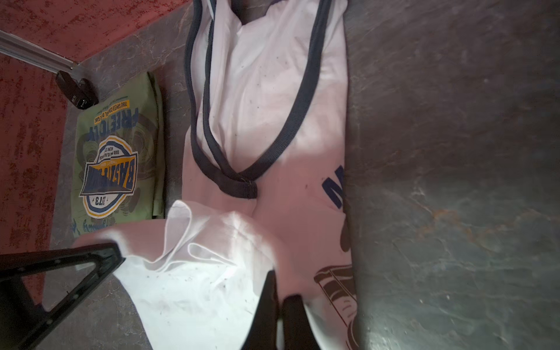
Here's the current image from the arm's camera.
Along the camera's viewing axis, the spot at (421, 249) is 6.2 inches out.
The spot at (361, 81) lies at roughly 7.5 inches from the camera.
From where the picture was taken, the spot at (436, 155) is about 6.3 inches away.
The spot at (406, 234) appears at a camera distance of 6.4 inches.
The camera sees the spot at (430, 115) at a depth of 6.4 inches.
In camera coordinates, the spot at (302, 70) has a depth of 8.5 inches.
